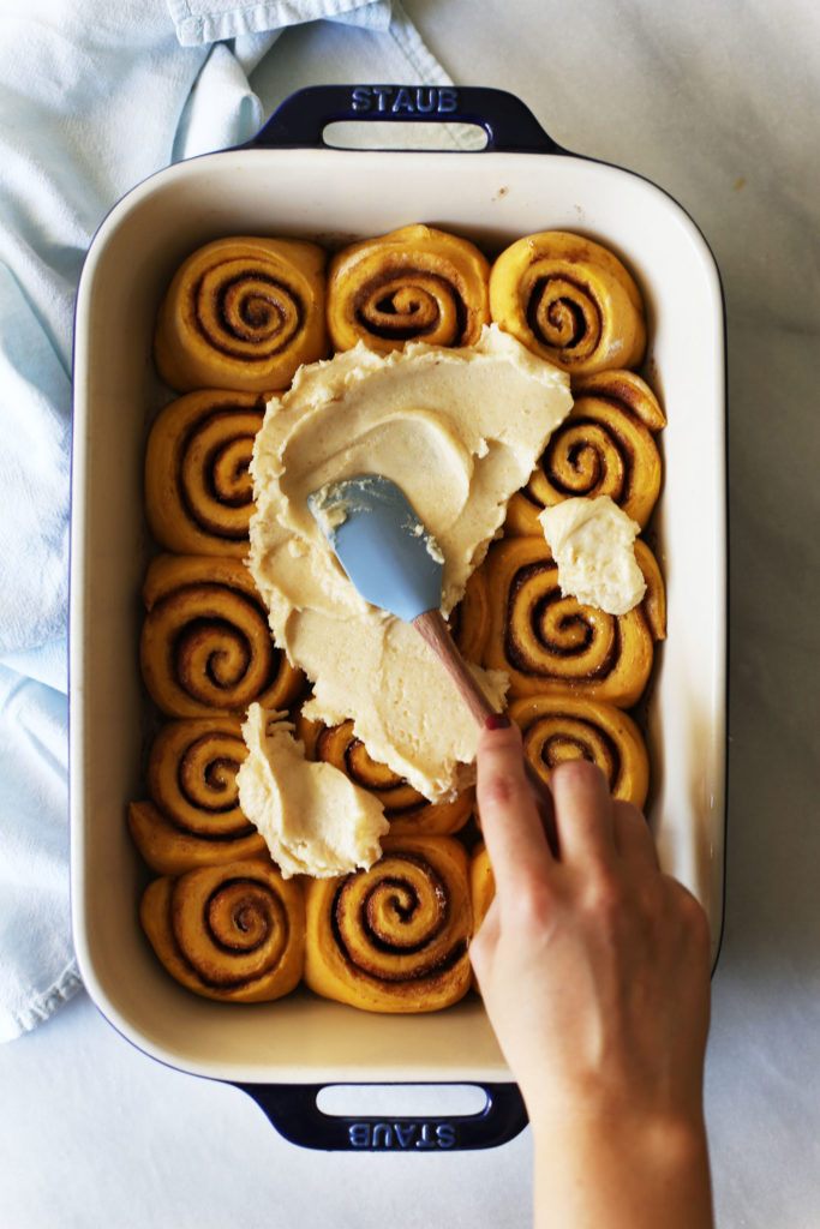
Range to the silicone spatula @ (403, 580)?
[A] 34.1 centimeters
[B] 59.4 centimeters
B
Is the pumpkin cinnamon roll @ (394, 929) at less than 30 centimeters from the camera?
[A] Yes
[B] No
B
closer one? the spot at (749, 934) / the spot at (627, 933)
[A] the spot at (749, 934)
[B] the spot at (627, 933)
B
